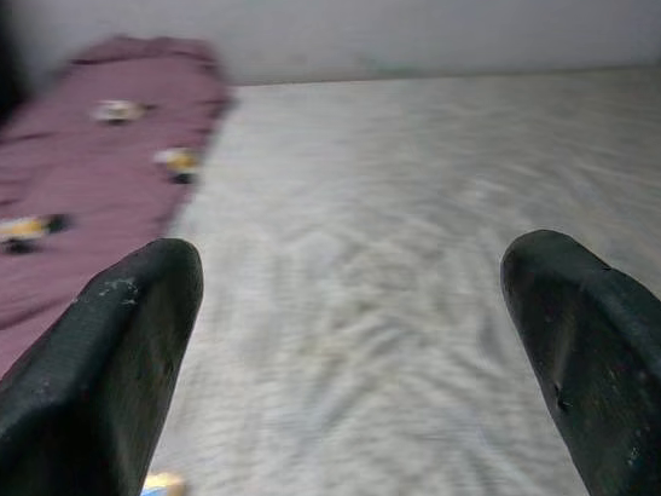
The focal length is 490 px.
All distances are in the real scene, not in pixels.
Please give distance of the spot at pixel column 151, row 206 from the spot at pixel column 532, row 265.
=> 81.6 cm
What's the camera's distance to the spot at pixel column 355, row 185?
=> 88.9 cm
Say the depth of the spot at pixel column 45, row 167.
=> 94.0 cm
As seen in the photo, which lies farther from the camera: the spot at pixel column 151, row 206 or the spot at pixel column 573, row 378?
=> The spot at pixel column 151, row 206
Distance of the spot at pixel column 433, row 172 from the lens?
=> 91.3 cm
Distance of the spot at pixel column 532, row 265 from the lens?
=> 9.0 cm
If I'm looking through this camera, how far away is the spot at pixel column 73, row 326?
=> 6.6 cm
